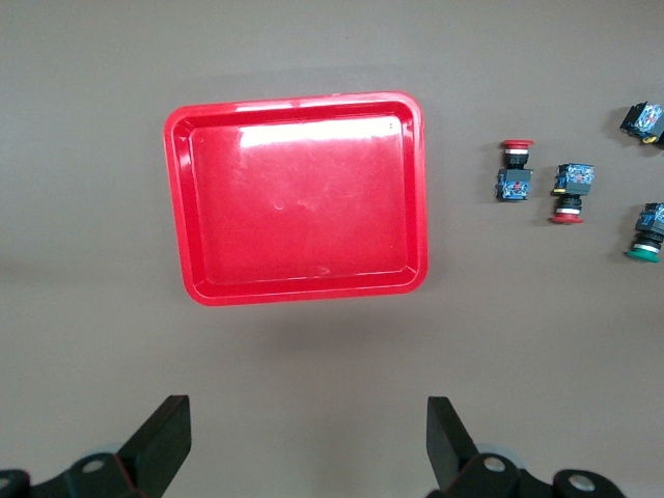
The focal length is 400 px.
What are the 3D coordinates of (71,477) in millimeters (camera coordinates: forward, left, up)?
(100, 66, -56)

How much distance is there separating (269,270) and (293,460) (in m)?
0.318

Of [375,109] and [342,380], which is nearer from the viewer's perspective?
[375,109]

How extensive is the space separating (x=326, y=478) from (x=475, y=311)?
1.193 feet

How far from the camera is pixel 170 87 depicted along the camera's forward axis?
52.7cm

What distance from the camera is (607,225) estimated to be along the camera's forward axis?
0.571m

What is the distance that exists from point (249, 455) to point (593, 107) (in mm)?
723

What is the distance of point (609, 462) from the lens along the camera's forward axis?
2.143ft

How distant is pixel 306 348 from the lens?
607 mm

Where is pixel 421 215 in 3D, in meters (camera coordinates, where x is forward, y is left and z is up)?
(0.542, -0.116, 0.051)

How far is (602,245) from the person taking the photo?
577 mm

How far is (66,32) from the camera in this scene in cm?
51.3

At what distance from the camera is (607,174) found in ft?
1.826

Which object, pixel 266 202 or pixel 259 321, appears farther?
pixel 259 321

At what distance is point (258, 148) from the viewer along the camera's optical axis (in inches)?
21.33

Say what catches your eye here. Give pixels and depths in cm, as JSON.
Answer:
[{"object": "red tray", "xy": [302, 104], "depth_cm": 50.7}]

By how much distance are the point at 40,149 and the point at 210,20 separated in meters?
0.289
